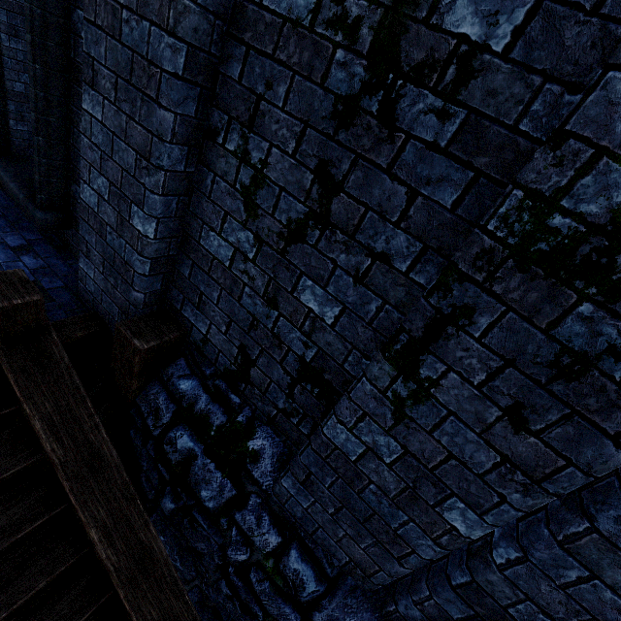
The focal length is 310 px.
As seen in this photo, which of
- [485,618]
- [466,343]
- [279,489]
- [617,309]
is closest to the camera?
[617,309]

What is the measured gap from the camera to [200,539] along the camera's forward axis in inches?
109

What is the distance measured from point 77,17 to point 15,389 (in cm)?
303

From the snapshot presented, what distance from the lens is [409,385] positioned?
1.57 metres

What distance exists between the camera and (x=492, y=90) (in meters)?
1.31

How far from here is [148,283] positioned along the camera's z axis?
2.73 metres

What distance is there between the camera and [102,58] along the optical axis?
2.12 meters

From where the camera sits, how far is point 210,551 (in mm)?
2752

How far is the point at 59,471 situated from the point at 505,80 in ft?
11.7

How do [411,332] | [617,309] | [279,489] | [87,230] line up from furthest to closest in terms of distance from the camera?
[87,230] → [279,489] → [411,332] → [617,309]

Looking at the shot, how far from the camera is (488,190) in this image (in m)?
1.41

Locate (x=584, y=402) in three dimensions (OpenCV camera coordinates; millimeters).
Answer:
(1056, 353, 1196)

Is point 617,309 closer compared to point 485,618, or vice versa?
point 617,309

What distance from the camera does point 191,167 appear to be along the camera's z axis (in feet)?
7.59

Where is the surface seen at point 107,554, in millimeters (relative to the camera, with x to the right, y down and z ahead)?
(-1525, 1831, 2330)

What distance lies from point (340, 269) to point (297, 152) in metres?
0.74

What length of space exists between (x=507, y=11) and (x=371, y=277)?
1.23m

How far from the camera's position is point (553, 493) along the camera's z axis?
53.6 inches

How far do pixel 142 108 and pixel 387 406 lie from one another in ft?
7.96

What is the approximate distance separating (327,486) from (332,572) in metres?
0.75

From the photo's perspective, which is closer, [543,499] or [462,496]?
[543,499]

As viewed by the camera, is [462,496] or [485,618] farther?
[485,618]

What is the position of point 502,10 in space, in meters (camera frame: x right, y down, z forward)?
(0.76, -1.18, 1.22)
